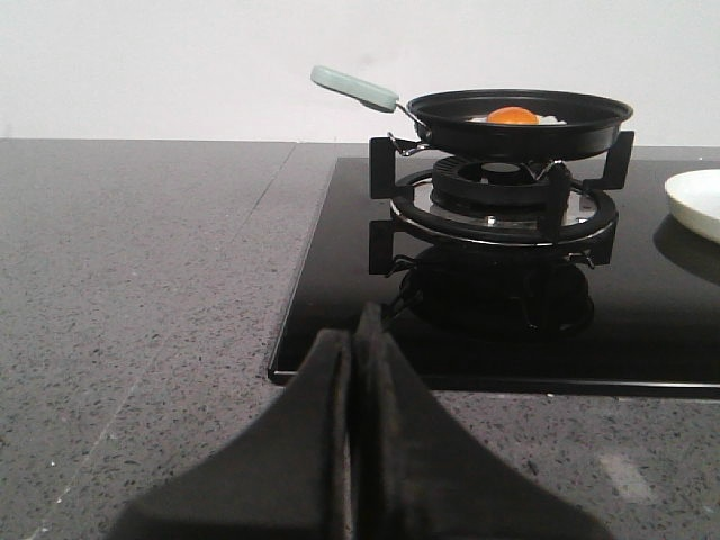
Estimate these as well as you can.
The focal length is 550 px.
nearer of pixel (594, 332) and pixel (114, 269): Pixel (594, 332).
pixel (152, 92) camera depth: 70.2 cm.
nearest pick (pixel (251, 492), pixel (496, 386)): Pixel (251, 492).
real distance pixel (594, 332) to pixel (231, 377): 18.6 cm.
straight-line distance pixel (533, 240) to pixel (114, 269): 28.3 cm.
